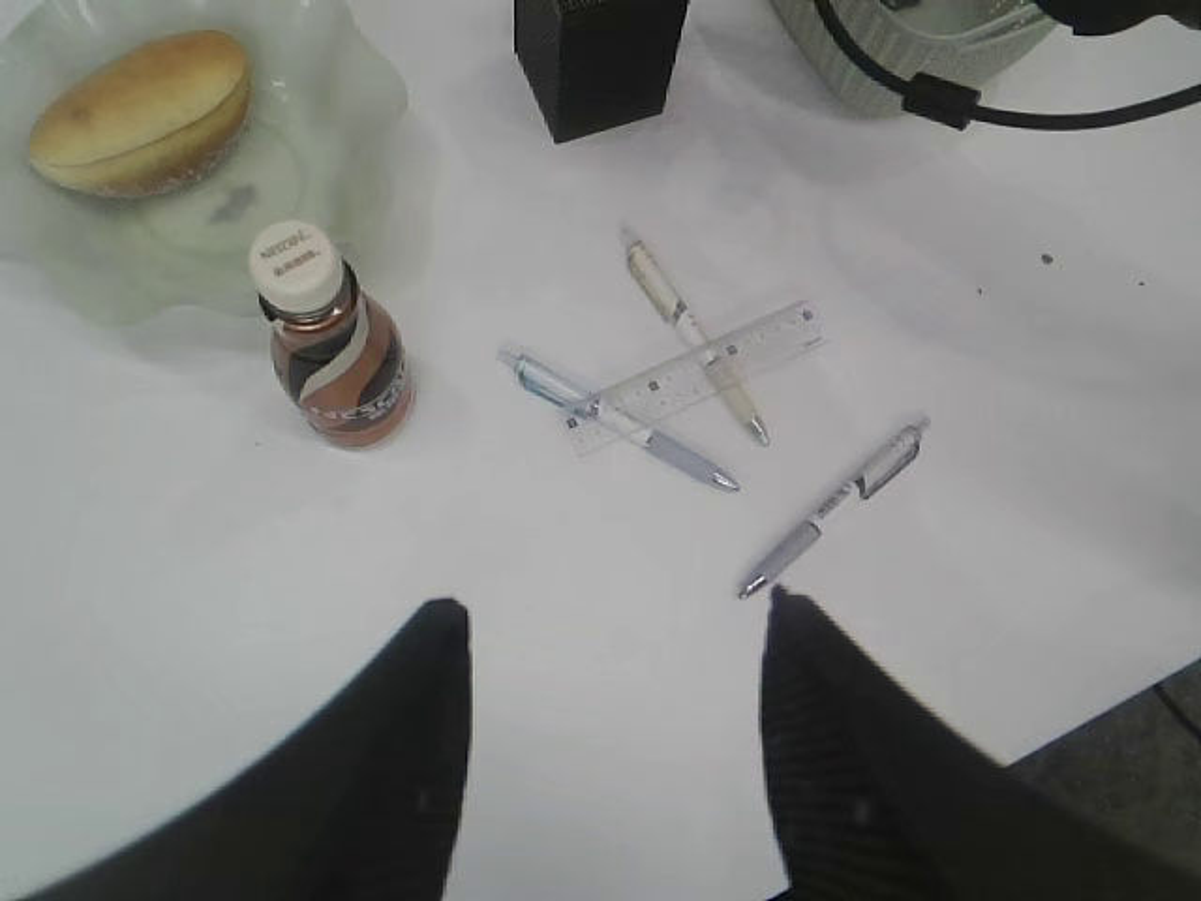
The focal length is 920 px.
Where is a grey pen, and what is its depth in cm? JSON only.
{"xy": [539, 380], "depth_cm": 50.7}
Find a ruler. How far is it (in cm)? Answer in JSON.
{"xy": [747, 351], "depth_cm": 52.3}
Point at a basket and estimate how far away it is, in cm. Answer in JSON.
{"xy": [965, 42], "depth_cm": 49.7}
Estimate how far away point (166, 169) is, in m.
0.489
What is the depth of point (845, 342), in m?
0.532
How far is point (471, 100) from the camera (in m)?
0.559
